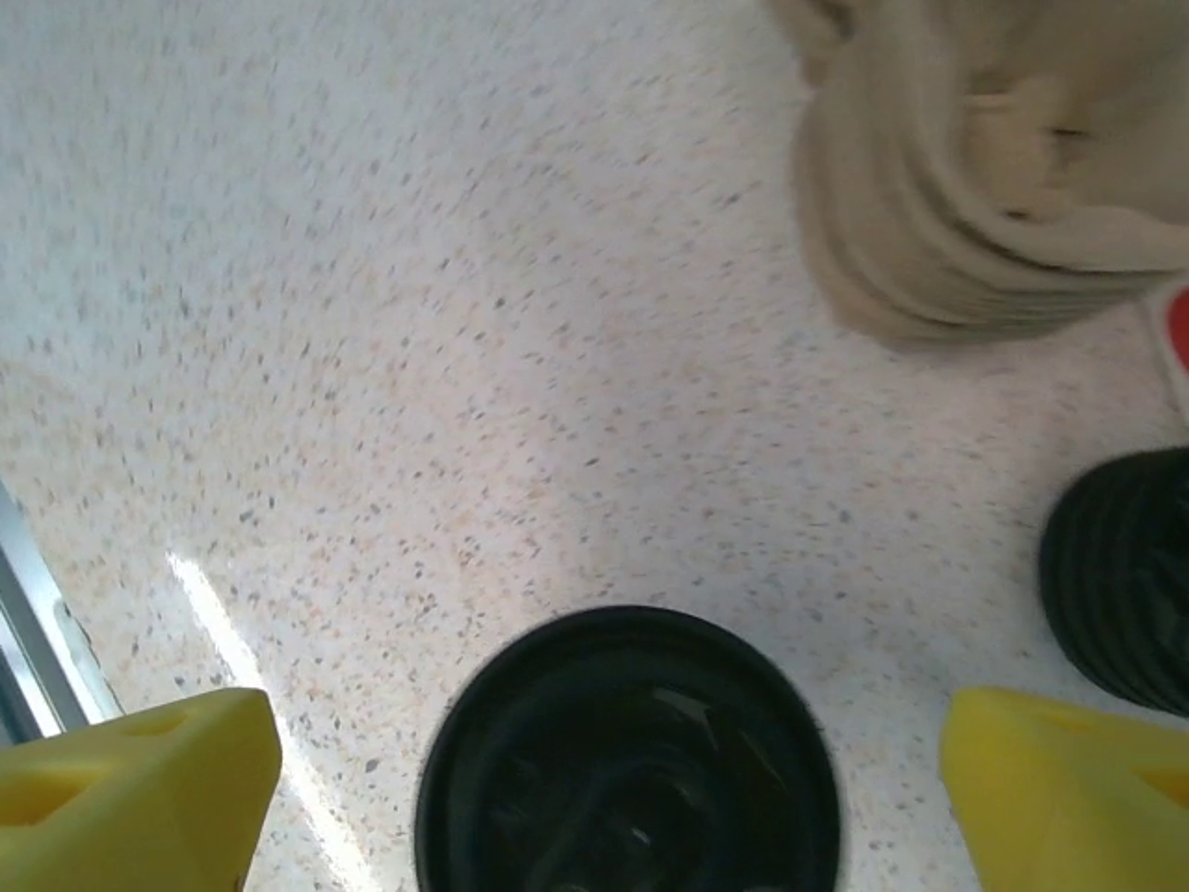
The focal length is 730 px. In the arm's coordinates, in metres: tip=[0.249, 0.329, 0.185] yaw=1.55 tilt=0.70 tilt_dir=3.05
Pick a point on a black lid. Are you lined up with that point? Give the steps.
Black lid: at (628, 753)
Spot straight below the gripper: (593, 692)
Offset right in the image ≈ 0.006 m
Offset up in the image ≈ -0.012 m
Image right, in the arm's axes = (cos(yaw), sin(yaw)) = (cos(1.55), sin(1.55)) = (0.021, 1.000)
Image up, in the arm's axes = (-sin(yaw), cos(yaw)) = (-1.000, 0.021)
Move = offset right × image right + offset up × image up = 0.006 × (0.021, 1.000) + (-0.012) × (-1.000, 0.021) = (0.012, 0.006) m
Target = tip + move = (0.249, 0.329) + (0.012, 0.006) = (0.261, 0.335) m
Distance to move = √(0.012² + 0.006²) = 0.013 m
Lined up (within 0.02 m)? 0.013 < 0.02, so yes
